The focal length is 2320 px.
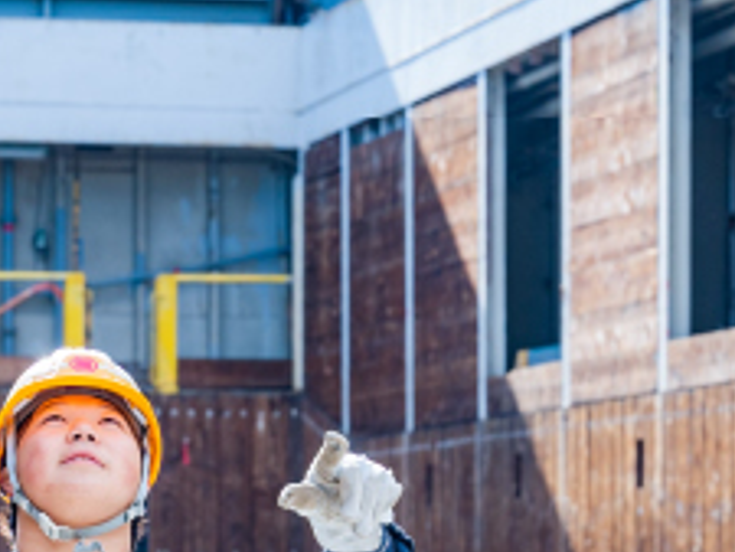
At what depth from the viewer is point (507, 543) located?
19.6 m

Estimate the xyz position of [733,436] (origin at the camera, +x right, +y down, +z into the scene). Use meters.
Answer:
(2.59, 1.13, 16.33)

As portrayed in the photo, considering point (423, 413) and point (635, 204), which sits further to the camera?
point (423, 413)

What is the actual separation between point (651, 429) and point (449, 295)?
376 cm

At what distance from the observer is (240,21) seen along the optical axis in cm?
2571

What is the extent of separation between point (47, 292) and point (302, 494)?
69.5ft

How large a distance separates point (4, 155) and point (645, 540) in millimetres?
9897

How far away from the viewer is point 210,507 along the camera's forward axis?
2334cm

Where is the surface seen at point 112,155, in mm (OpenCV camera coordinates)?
(-2759, -1305, 25468)

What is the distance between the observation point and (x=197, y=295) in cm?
2549

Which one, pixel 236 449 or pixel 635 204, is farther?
pixel 236 449

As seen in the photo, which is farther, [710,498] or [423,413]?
[423,413]

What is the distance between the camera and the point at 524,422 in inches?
767

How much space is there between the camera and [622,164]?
58.7 feet

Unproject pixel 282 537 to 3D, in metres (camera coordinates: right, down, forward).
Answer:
(-0.86, 2.65, 23.52)

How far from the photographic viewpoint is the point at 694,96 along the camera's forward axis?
20.5 meters

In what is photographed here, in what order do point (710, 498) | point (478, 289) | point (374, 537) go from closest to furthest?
1. point (374, 537)
2. point (710, 498)
3. point (478, 289)

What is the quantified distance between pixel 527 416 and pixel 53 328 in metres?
7.59

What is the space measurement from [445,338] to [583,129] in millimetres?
3094

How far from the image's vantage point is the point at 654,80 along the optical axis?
17452 mm

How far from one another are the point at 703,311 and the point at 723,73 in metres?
2.17

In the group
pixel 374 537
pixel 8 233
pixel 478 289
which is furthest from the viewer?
pixel 8 233

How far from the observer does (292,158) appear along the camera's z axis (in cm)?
2519
